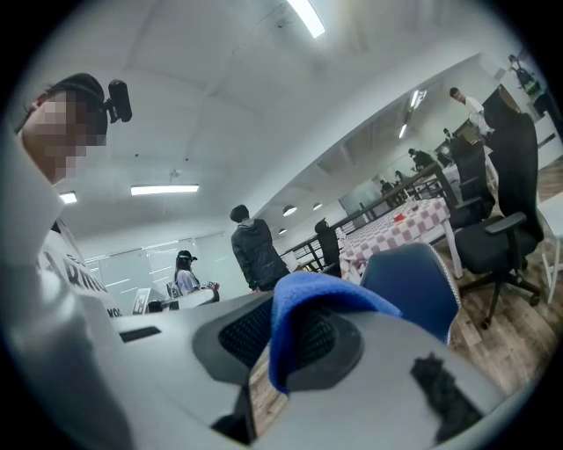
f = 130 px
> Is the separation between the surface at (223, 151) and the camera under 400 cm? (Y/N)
Y.
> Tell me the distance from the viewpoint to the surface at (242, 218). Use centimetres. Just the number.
142.9
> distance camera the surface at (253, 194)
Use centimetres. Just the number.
315.6
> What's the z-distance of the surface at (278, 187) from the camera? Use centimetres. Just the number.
270.2
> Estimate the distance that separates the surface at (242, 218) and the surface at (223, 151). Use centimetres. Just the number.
233.0
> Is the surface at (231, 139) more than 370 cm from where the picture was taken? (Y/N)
N.
